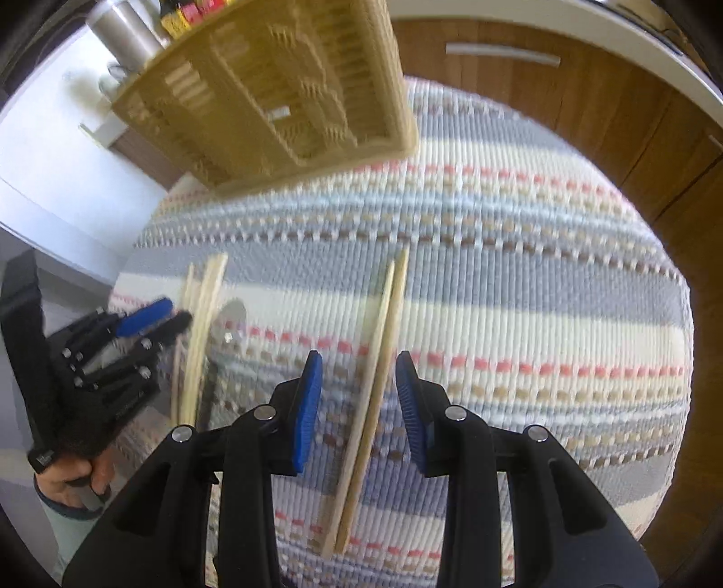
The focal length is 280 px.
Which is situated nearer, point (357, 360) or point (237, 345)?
point (357, 360)

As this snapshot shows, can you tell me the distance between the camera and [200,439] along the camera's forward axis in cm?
6.7

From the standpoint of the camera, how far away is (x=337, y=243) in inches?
6.88

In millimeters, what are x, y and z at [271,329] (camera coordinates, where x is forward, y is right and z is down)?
(172, -57, 23)

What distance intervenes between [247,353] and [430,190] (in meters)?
0.16

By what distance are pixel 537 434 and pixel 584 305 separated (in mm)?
103

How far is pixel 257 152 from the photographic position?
16.5cm

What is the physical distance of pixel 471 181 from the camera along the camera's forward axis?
16.2cm

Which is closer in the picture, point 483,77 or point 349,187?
point 349,187

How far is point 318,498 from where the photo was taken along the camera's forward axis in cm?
13.4

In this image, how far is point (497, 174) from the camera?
0.16 m

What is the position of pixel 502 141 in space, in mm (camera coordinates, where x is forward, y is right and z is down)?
(163, 104, -112)

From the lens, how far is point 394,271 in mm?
159

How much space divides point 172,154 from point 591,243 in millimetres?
301

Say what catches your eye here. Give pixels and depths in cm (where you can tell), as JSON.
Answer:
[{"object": "tan slatted utensil basket", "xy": [280, 91], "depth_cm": 11.8}, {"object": "small round table", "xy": [603, 316]}]

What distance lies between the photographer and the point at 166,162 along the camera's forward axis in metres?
0.42

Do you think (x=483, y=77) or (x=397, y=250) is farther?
(x=483, y=77)

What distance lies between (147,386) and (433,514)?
0.591 feet
